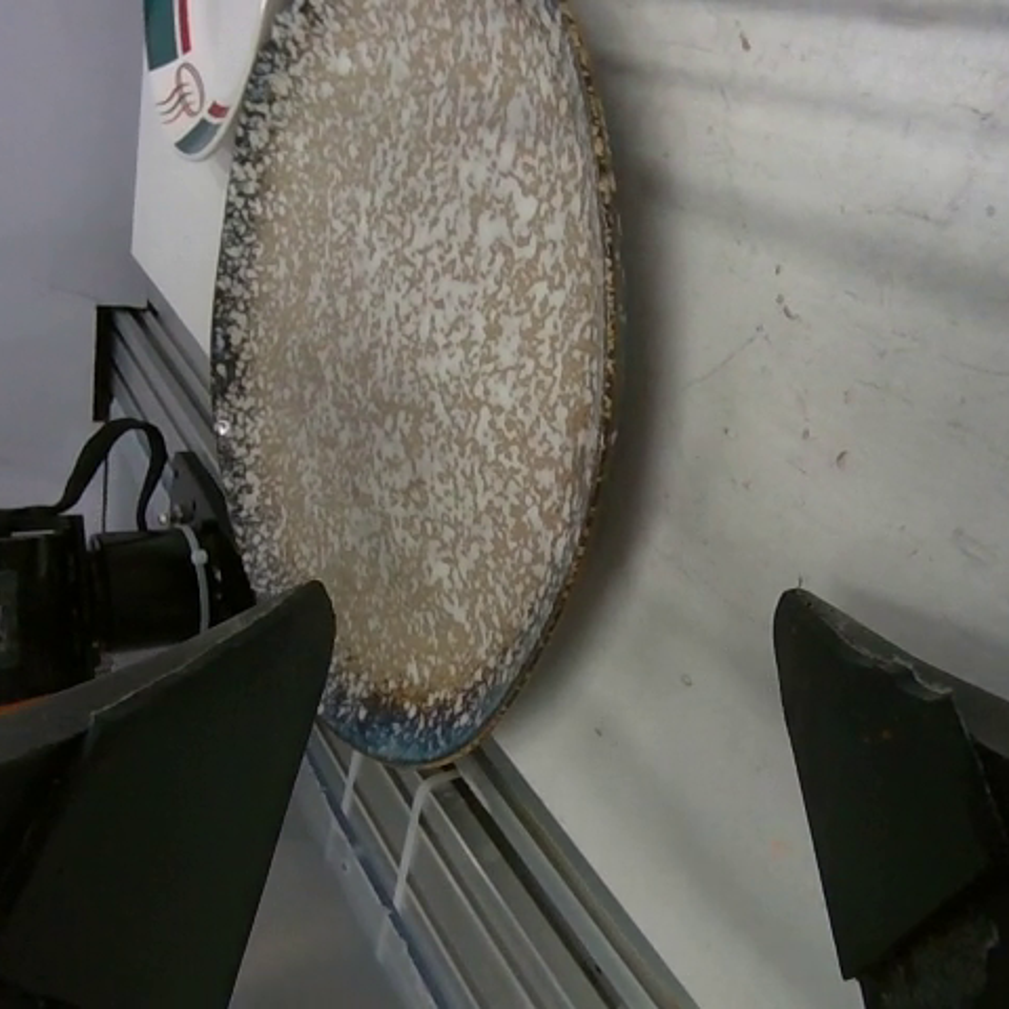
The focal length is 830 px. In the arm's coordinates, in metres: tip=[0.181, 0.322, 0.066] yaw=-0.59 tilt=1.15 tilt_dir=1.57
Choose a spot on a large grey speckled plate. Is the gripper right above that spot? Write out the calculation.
Large grey speckled plate: pixel (415, 314)
Going straight down, the gripper lands at: (738, 589)
Gap right in the picture ≈ -0.122 m
Gap up in the picture ≈ 0.078 m
Picture right, in the arm's axes = (cos(yaw), sin(yaw)) = (cos(-0.59), sin(-0.59)) = (0.831, -0.556)
Picture up, in the arm's axes = (-sin(yaw), cos(yaw)) = (0.556, 0.831)
Move = gap right × picture right + gap up × picture up = -0.122 × (0.831, -0.556) + 0.078 × (0.556, 0.831) = (-0.058, 0.133) m
New position = tip + move = (0.181, 0.322) + (-0.058, 0.133) = (0.123, 0.455) m
Length of the move = √((-0.058)² + 0.133²) = 0.145 m
Lined up (within 0.02 m)? 0.145 ≥ 0.02, so no
